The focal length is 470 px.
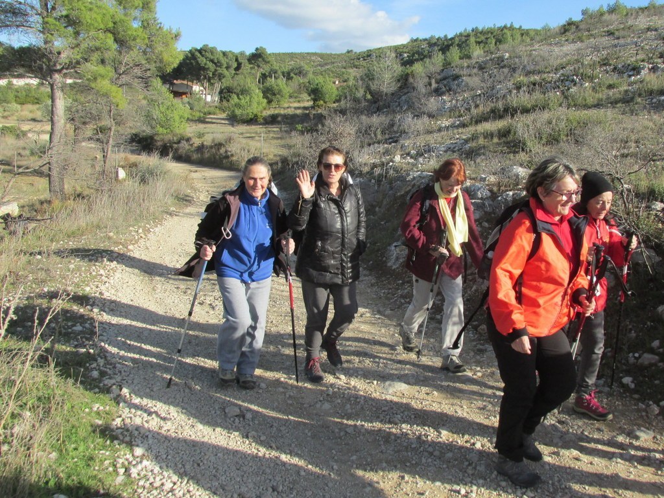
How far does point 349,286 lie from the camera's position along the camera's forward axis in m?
4.13

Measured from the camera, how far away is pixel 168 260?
839 cm

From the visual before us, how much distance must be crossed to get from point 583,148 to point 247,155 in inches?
795

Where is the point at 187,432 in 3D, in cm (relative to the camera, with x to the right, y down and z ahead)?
(-105, 134, 340)

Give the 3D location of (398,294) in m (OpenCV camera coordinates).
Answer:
(0.93, 0.64, 6.57)

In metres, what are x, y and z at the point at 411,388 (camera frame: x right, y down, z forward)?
(0.68, 1.21, 4.04)

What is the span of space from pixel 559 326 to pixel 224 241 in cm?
258

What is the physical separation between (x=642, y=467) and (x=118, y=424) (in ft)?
11.6

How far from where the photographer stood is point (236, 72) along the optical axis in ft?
196

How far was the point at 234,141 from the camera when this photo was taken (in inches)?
1096

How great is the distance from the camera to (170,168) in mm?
20406

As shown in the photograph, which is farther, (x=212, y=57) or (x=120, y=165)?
(x=212, y=57)

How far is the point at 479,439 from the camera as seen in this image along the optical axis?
10.9 ft

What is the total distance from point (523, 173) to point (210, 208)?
5311 mm

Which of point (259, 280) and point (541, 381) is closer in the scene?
point (541, 381)

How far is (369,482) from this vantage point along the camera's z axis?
9.68 ft

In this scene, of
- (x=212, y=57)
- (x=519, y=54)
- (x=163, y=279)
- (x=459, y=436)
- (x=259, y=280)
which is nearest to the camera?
(x=459, y=436)

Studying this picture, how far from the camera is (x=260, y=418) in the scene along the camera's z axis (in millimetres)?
3633

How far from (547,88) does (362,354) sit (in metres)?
12.0

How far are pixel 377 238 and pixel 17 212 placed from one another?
11854 mm

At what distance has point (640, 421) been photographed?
3.47 metres

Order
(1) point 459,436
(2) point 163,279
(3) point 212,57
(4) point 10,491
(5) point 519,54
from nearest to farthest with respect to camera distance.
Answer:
(4) point 10,491 → (1) point 459,436 → (2) point 163,279 → (5) point 519,54 → (3) point 212,57

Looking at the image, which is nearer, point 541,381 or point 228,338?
point 541,381
